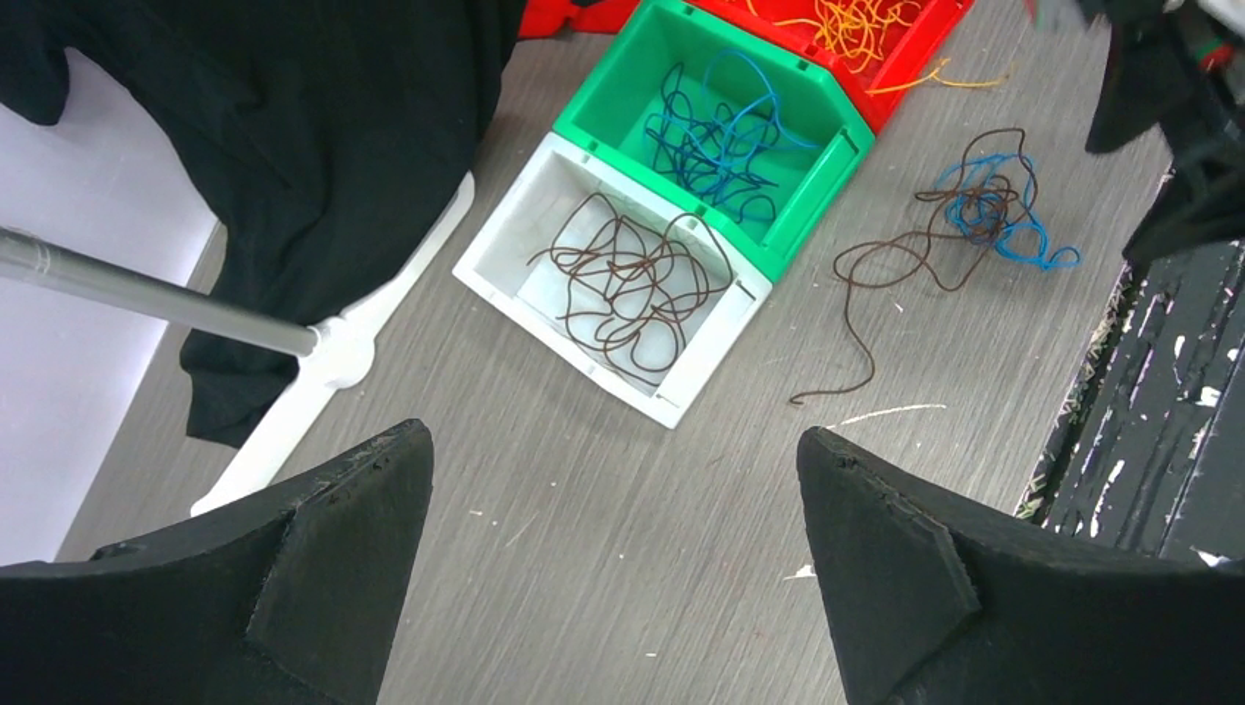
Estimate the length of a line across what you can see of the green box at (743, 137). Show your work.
Actual span ≈ 18.2 cm
Edges: (611, 47), (833, 199)
Span in the image = √((833 − 611)² + (199 − 47)²) = 269 px
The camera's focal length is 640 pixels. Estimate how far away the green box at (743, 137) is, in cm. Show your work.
Distance from the camera = focal length × actual span / span in the image = 640 × 18.2 / 269 = 43.3 cm
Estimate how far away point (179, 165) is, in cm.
56.2
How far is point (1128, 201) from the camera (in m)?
0.41
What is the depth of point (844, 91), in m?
0.41
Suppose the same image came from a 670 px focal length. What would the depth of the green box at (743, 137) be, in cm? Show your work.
Distance from the camera = focal length × actual span / span in the image = 670 × 18.2 / 269 = 45.3 cm
